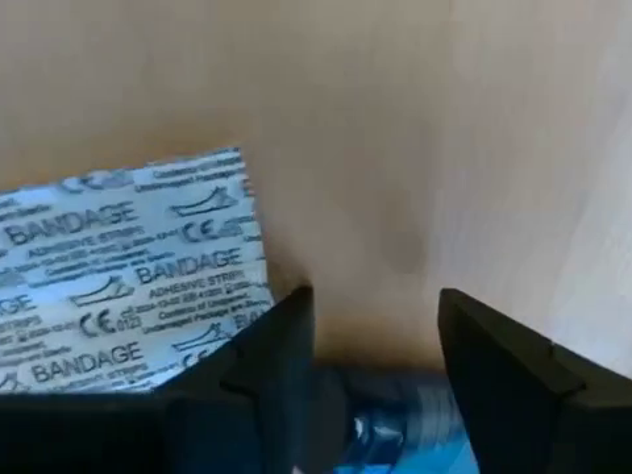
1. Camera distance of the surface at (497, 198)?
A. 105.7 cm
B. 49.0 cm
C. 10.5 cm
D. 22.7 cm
C
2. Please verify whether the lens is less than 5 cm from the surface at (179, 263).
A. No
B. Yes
A
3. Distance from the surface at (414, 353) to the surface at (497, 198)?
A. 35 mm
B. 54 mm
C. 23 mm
B
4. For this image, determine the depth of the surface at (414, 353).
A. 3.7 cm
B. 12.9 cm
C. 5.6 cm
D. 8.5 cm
B
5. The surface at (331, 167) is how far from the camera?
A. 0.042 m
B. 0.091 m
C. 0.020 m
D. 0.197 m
B
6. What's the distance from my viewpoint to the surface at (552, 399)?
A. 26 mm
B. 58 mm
B
